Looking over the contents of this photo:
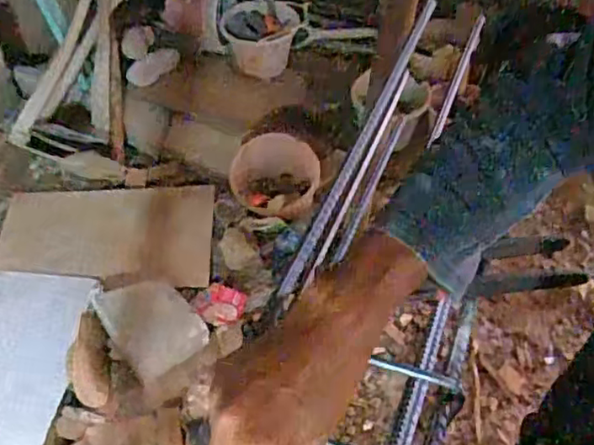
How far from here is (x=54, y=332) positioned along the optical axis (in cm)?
184.8

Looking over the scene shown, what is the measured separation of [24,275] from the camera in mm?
1813

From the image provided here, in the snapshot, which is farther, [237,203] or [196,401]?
[237,203]

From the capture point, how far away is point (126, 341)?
159.1 cm

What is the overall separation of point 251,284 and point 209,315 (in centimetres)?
25.2

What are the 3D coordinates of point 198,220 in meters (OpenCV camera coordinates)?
(-0.291, -0.003, 1.887)

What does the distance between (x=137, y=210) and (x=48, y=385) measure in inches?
21.68

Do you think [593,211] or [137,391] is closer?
[593,211]

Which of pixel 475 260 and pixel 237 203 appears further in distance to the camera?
pixel 237 203

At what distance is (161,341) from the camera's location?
1602 mm

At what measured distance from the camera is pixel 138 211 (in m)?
1.808

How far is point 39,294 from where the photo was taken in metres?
1.847

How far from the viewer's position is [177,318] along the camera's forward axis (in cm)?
161.4

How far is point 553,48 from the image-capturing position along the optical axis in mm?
346

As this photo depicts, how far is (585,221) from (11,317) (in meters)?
1.726

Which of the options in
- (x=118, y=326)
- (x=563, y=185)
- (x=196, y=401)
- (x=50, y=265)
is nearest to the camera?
(x=563, y=185)

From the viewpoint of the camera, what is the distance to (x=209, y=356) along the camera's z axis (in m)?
1.603

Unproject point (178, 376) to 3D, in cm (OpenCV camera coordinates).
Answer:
(-29.6, 39.0, 158.8)

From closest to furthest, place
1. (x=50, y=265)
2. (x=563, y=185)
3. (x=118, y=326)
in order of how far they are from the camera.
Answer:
(x=563, y=185) → (x=118, y=326) → (x=50, y=265)

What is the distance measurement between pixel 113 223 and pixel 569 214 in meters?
1.558

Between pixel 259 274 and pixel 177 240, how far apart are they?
262mm

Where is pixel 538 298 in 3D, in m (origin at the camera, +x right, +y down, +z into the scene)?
(0.173, 0.054, 0.435)

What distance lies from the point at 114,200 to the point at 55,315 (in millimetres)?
391
